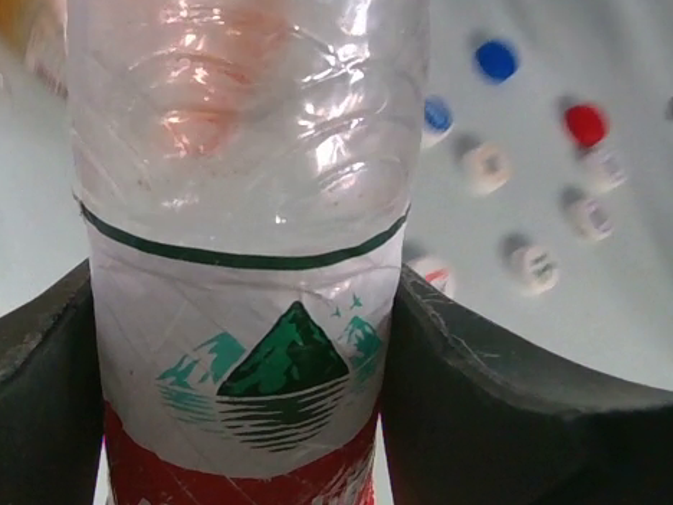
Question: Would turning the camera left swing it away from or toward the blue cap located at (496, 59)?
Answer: Away from.

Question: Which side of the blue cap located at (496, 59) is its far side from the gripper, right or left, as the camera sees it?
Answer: Right.

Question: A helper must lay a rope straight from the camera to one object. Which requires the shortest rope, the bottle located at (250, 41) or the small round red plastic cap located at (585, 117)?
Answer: The bottle.

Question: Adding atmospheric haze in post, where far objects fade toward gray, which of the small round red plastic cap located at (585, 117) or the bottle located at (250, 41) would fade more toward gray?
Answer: The small round red plastic cap.

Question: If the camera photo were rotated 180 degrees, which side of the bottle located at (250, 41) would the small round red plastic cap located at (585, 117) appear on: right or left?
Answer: Left.

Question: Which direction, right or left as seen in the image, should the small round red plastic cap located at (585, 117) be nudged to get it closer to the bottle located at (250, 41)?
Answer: Left.

